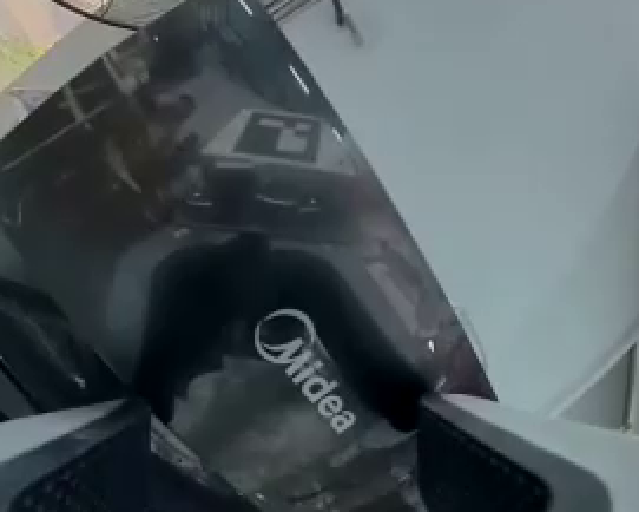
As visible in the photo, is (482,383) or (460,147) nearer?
(482,383)

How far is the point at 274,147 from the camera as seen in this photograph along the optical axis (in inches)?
2.94

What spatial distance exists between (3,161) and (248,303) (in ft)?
0.214

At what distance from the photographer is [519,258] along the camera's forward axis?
47.19 inches

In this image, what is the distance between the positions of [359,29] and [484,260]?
826mm

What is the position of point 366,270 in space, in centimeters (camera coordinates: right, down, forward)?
(1.1, 0.3, 8.7)

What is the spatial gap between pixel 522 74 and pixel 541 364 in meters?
1.251

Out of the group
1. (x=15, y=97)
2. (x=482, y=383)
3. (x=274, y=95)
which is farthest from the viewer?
(x=15, y=97)

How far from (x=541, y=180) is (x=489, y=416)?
128.5 centimetres

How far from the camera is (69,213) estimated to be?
65 mm

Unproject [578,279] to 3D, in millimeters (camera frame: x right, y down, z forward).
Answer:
(1097, 116, 1344)

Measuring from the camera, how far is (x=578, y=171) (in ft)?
3.712

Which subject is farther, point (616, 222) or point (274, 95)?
point (616, 222)

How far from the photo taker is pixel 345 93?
2.768ft

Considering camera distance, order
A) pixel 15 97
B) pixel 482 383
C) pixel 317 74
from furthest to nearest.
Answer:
pixel 317 74 > pixel 15 97 > pixel 482 383

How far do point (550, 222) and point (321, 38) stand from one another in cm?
101.5

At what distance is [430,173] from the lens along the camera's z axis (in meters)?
0.984

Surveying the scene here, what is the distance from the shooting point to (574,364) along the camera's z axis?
1591 mm

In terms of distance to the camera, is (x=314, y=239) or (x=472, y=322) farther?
(x=472, y=322)

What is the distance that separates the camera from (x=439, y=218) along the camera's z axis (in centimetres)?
104.6

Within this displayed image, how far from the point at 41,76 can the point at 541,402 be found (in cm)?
234.7

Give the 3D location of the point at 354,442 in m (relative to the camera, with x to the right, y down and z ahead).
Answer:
(0.010, 0.052, 0.094)

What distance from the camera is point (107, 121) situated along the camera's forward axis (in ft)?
0.209
